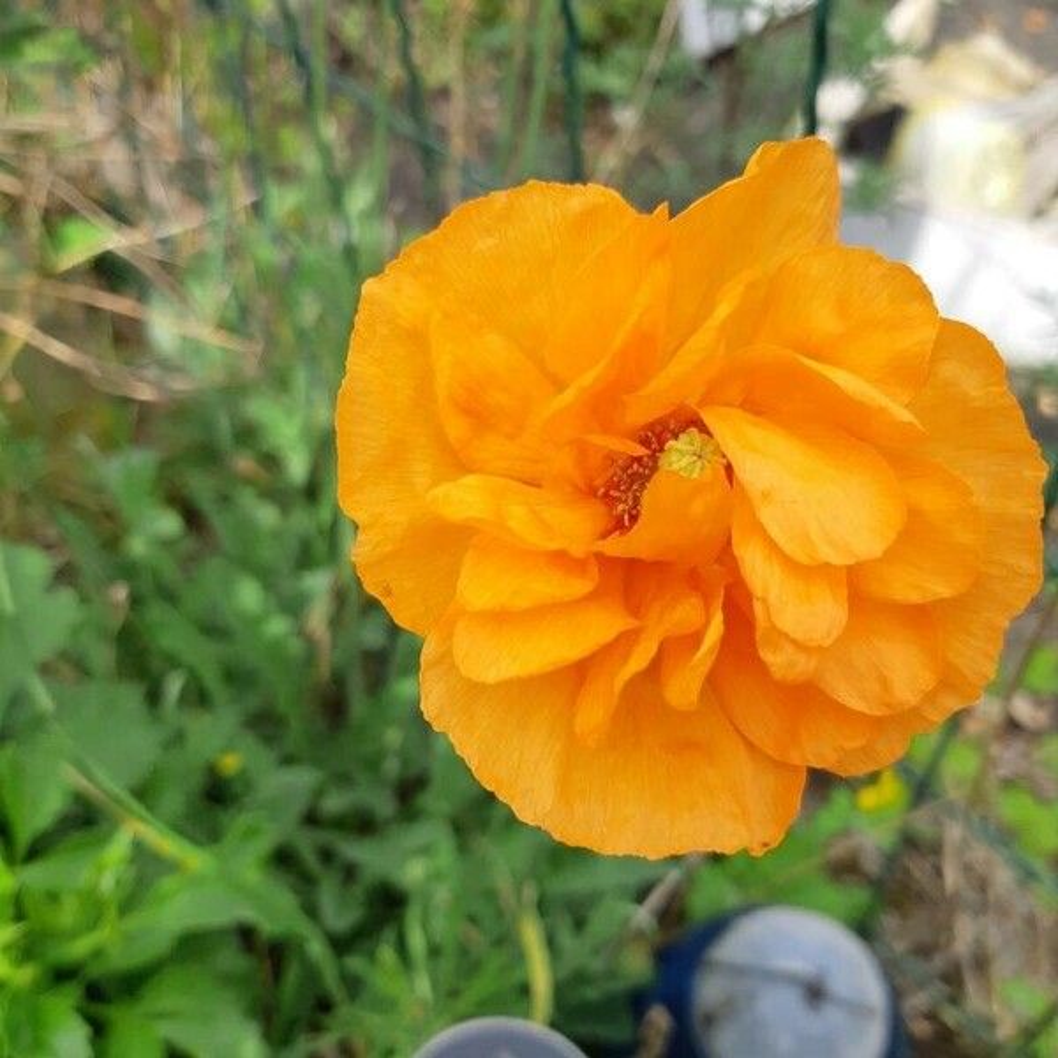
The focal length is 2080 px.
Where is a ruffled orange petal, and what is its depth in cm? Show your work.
Position in the image: (1000, 501)
Opposite edges: (972, 328), (983, 688)
Size in pixels = sqrt((983 - 972)^2 + (688 - 328)^2) = 360 px
Actual size ≈ 3.8 cm
Depth = focal length * actual size / size in pixels = 2080 * 3.8 / 360 = 22.0 cm
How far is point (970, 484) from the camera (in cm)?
21.9
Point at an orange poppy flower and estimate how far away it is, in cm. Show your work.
Position in the image: (681, 499)
Opposite edges: (364, 288), (972, 695)
Size in pixels = sqrt((972 - 364)^2 + (695 - 288)^2) = 732 px
Actual size ≈ 7.8 cm
Depth = focal length * actual size / size in pixels = 2080 * 7.8 / 732 = 22.2 cm
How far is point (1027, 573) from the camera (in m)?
0.22
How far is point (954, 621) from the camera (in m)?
0.22
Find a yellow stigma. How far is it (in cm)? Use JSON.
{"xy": [690, 454], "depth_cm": 22.2}
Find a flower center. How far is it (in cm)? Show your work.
Position in the image: (658, 454)
Opposite edges: (607, 505), (704, 425)
Size in pixels = sqrt((704 - 607)^2 + (505 - 425)^2) = 126 px
Actual size ≈ 1.4 cm
Depth = focal length * actual size / size in pixels = 2080 * 1.4 / 126 = 23.1 cm
